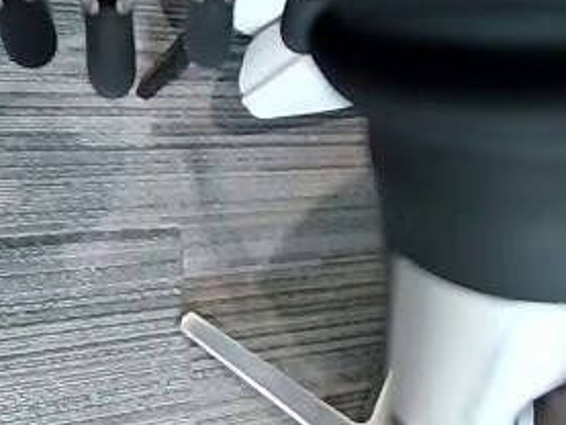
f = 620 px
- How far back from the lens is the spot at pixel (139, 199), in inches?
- 23.9 inches.
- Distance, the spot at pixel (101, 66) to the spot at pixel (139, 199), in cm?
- 43.3 centimeters.
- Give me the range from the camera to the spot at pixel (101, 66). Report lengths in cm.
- 18.4 centimeters.
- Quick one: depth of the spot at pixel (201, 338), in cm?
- 60.7 centimeters.
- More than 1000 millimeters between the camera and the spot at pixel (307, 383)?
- No.
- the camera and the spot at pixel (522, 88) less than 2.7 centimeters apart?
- No.
